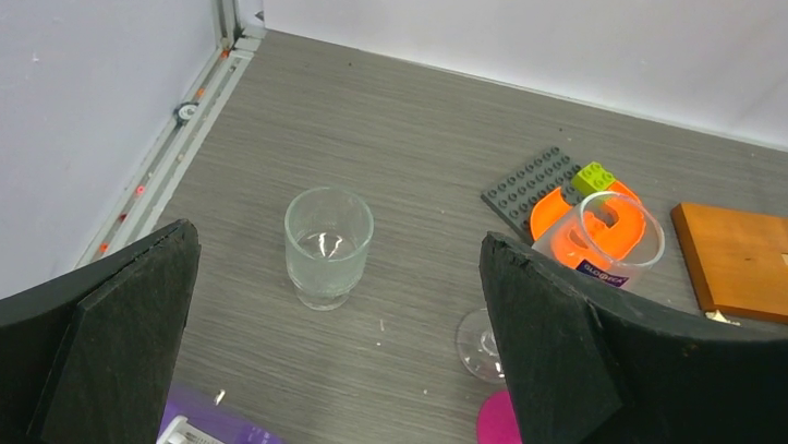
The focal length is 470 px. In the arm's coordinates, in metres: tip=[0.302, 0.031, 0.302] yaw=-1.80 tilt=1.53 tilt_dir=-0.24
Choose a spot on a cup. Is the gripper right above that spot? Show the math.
Cup: at (605, 239)
Where the gripper would land: (313, 427)
Gap right in the image ≈ 0.157 m
Gap up in the image ≈ 0.060 m
Image right, in the arm's axes = (cos(yaw), sin(yaw)) = (cos(-1.80), sin(-1.80)) = (-0.227, -0.974)
Image up, in the arm's axes = (-sin(yaw), cos(yaw)) = (0.974, -0.227)
Move = gap right × image right + gap up × image up = 0.157 × (-0.227, -0.974) + 0.060 × (0.974, -0.227) = (0.023, -0.167) m
Goal = tip + move = (0.302, 0.031) + (0.023, -0.167) = (0.325, -0.136) m
Length of the move = √(0.023² + (-0.167)²) = 0.169 m
Lined up (within 0.02 m)? 0.169 ≥ 0.02, so no
